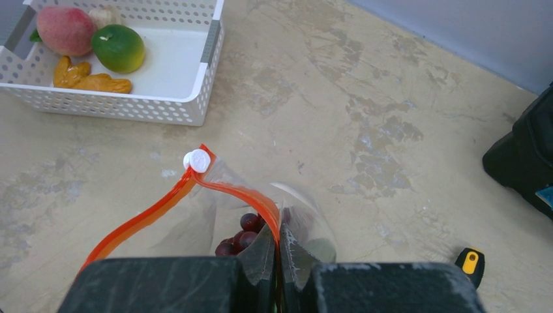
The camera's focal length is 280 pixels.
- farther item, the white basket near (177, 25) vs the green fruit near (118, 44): white basket
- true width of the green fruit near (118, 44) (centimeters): 7
